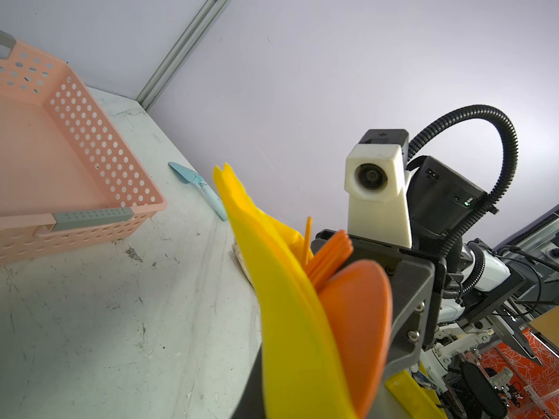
Prompt: I need to know: is the spot at column 479, row 145 over 300 millimetres from the camera?
Response: Yep.

Prompt: closer to camera: the spot at column 173, row 219 or the spot at column 392, row 215?
Response: The spot at column 392, row 215.

Prompt: Say the depth of the spot at column 282, row 402.
Response: 52 millimetres.

Prompt: Looking at this photo, what's the depth of the spot at column 409, row 379?
Response: 685 millimetres.

